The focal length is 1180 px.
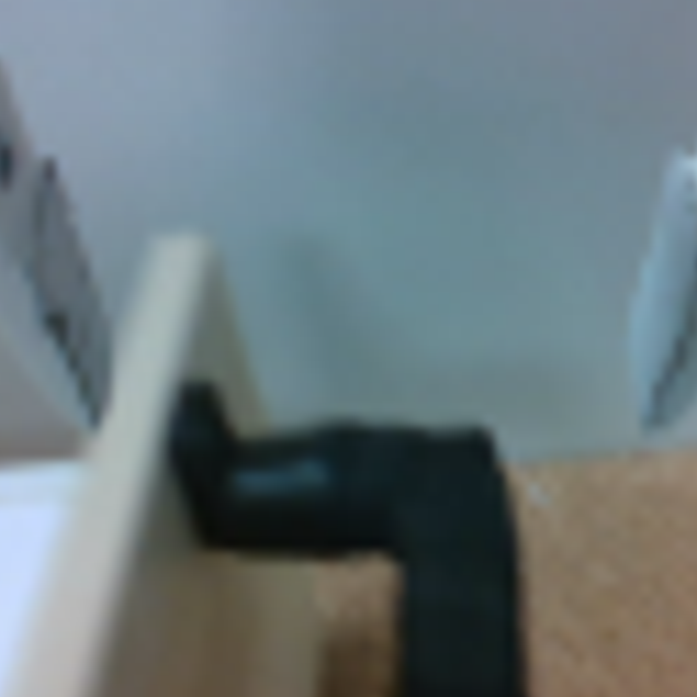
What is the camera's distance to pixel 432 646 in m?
0.254

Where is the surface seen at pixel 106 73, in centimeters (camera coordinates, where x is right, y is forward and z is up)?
(-8.2, 41.1, 9.4)

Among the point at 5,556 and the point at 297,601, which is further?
the point at 297,601

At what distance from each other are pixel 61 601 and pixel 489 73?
237 millimetres

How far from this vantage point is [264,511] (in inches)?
11.22

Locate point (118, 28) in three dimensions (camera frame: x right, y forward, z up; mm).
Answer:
(-76, 401, 107)

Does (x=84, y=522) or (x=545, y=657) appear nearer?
(x=84, y=522)

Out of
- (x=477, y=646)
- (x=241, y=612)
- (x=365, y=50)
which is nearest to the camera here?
(x=477, y=646)

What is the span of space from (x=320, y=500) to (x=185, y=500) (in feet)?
0.108

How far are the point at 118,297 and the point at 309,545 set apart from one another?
21.1cm

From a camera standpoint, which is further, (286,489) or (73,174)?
(73,174)

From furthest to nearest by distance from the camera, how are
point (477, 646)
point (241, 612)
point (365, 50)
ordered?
point (365, 50) → point (241, 612) → point (477, 646)

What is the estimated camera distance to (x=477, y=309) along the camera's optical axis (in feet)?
1.502

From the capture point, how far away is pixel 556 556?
1.496 feet

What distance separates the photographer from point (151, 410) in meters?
0.280

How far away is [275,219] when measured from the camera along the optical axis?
1.443ft

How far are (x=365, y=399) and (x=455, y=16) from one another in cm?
16.8

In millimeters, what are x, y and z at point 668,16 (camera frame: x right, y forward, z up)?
(104, 383, 108)

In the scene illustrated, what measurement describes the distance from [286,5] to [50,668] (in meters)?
0.240

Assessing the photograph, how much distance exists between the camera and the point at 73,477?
1.198 ft

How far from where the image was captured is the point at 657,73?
394 mm

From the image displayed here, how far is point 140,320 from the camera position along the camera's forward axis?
1.006 ft

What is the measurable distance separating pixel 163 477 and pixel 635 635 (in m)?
0.222
